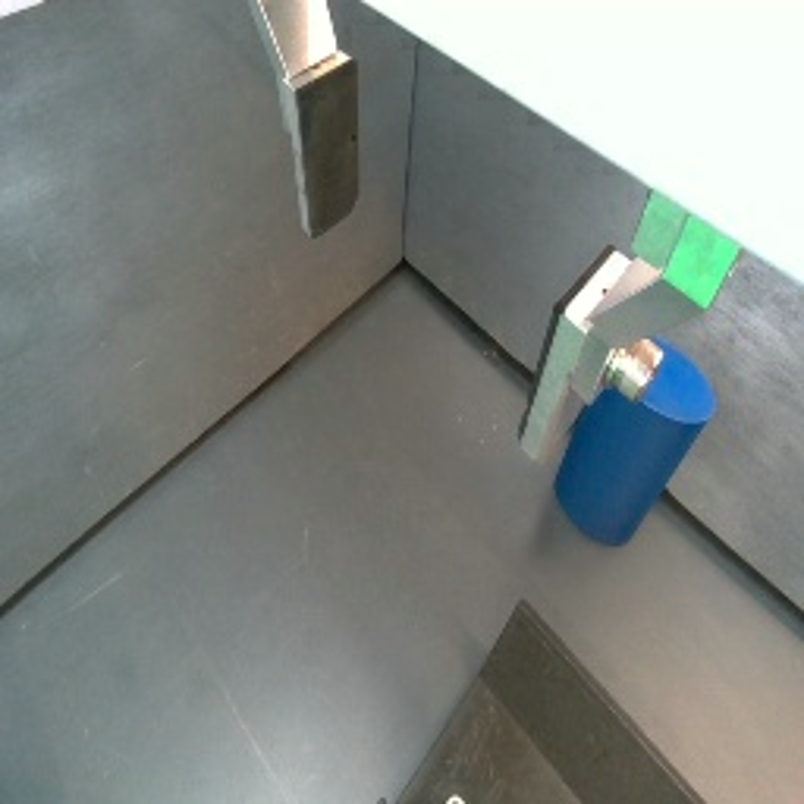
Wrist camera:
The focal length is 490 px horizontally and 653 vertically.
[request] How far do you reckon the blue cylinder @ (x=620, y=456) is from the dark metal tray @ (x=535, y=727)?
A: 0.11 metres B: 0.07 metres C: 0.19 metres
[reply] A
